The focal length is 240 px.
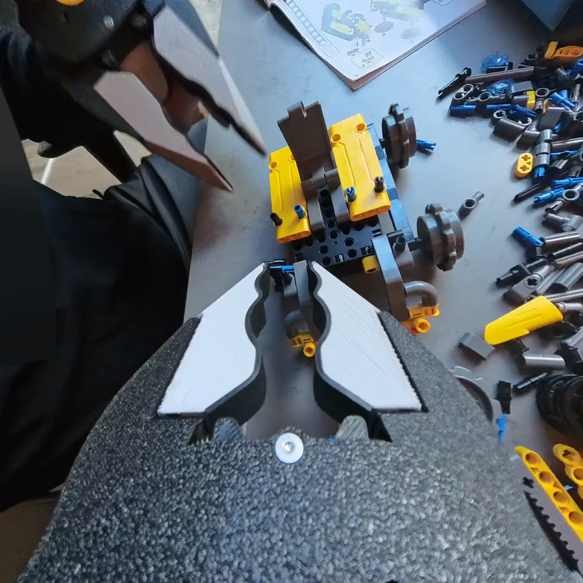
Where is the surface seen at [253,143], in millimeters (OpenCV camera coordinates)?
(-28, -109, 181)

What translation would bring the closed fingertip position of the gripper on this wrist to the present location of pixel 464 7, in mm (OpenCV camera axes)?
(147, -227, 55)

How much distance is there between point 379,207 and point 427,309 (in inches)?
2.50

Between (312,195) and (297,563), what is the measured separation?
0.158 m

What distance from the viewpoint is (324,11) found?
249mm

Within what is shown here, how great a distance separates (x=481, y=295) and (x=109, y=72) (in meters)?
0.274

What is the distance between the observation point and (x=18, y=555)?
0.211 meters

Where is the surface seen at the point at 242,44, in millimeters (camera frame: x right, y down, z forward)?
(-56, -282, 280)

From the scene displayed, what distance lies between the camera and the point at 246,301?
10.2cm

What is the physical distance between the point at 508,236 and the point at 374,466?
6.77 inches

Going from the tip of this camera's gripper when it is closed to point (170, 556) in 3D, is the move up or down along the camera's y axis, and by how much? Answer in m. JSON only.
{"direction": "down", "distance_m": 0.055}

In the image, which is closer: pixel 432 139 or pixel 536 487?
pixel 536 487

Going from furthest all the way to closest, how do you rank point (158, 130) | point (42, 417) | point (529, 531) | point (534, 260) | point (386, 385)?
point (42, 417), point (158, 130), point (534, 260), point (386, 385), point (529, 531)

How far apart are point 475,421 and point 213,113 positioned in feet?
0.784

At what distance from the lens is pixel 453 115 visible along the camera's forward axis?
18.5 centimetres

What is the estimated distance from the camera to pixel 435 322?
0.491ft

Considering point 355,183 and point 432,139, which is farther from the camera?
point 432,139

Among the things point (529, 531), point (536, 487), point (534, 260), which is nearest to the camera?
point (529, 531)

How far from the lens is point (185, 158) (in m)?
0.174

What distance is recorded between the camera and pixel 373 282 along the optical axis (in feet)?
0.547

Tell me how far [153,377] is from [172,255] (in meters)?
0.279

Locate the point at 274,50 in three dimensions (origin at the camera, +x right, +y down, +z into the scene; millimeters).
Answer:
(-18, -258, 262)

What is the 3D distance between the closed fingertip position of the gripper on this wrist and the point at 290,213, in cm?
3.7

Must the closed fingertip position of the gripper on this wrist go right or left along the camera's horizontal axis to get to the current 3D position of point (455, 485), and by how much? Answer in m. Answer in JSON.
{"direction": "right", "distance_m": 0.032}

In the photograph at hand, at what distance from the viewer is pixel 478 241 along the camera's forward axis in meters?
0.156

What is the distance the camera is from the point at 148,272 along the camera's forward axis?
27.6 cm

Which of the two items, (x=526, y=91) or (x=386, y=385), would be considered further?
(x=526, y=91)
